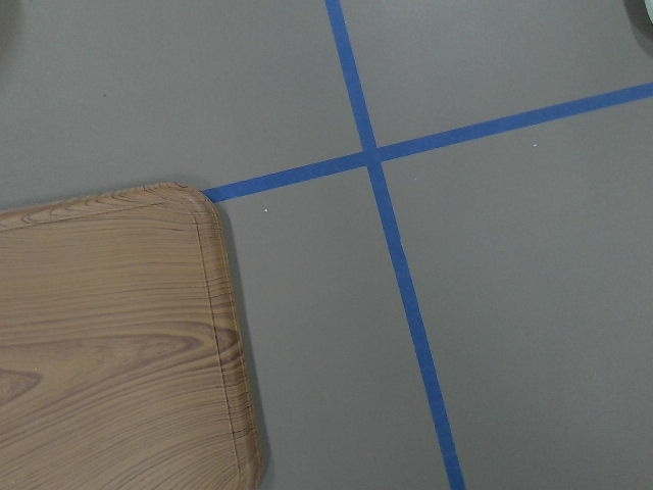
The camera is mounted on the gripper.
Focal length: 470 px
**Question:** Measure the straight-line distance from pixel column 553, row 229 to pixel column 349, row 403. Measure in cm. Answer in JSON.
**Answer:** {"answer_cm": 18}

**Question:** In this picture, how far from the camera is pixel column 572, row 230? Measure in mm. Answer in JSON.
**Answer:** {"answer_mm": 327}

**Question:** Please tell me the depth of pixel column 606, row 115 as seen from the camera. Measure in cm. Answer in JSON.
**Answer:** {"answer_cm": 33}

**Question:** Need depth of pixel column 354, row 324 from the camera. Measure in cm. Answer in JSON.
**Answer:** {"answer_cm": 31}

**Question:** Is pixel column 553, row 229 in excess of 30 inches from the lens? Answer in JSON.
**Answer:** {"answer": false}

